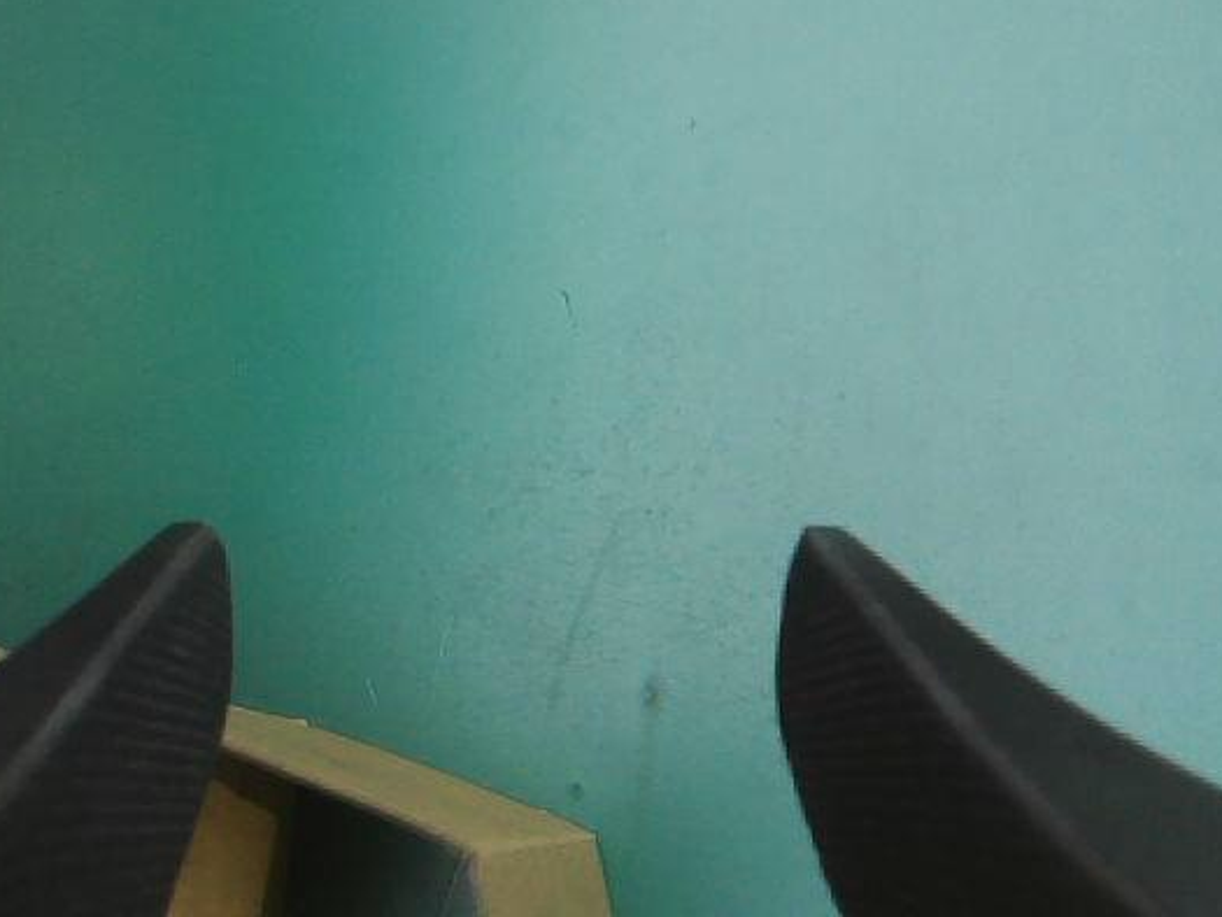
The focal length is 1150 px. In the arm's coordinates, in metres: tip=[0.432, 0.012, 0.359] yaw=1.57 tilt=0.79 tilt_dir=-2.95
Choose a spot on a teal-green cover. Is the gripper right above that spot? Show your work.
Teal-green cover: pixel (515, 243)
Where the gripper would land: (649, 743)
Gap right in the picture ≈ -0.045 m
Gap up in the picture ≈ 0.185 m
Picture right, in the arm's axes = (cos(yaw), sin(yaw)) = (cos(1.57), sin(1.57)) = (0.001, 1.000)
Picture up, in the arm's axes = (-sin(yaw), cos(yaw)) = (-1.000, 0.001)
Move = gap right × picture right + gap up × picture up = -0.045 × (0.001, 1.000) + 0.185 × (-1.000, 0.001) = (-0.185, -0.045) m
Goal = tip + move = (0.432, 0.012) + (-0.185, -0.045) = (0.247, -0.033) m
Length of the move = √((-0.185)² + (-0.045)²) = 0.190 m
Lined up (within 0.02 m)? 0.190 ≥ 0.02, so no
